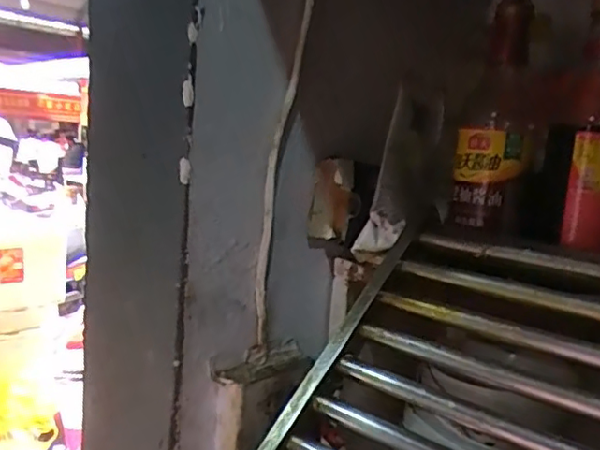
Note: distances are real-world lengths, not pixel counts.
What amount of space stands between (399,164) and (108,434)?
1.112 ft

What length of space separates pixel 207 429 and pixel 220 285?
0.117 metres

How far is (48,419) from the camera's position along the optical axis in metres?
1.951

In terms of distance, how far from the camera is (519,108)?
0.537 m

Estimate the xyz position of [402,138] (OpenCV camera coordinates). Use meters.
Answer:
(0.087, -0.074, 0.509)

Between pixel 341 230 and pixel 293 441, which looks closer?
pixel 293 441

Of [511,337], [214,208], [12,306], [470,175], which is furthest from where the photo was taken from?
[12,306]

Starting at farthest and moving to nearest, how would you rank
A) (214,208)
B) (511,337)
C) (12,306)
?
1. (12,306)
2. (214,208)
3. (511,337)

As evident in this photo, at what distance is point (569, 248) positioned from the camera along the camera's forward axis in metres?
0.458

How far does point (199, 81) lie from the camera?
0.422 metres

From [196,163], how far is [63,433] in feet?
6.707

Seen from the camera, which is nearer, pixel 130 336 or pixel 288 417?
pixel 288 417

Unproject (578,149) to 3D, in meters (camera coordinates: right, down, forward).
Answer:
(0.209, -0.057, 0.446)

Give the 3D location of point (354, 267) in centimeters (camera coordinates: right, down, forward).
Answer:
(4.9, 3.8, 53.9)

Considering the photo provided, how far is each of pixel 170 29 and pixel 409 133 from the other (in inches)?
9.12

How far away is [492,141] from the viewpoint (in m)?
0.493

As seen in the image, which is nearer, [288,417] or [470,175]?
[288,417]

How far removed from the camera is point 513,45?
495 millimetres

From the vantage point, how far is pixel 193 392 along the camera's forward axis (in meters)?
0.455

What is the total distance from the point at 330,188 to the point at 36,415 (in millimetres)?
1785

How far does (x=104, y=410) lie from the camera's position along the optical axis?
50.4 centimetres

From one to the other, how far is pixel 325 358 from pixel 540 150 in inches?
9.52

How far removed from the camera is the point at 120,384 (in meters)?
0.490
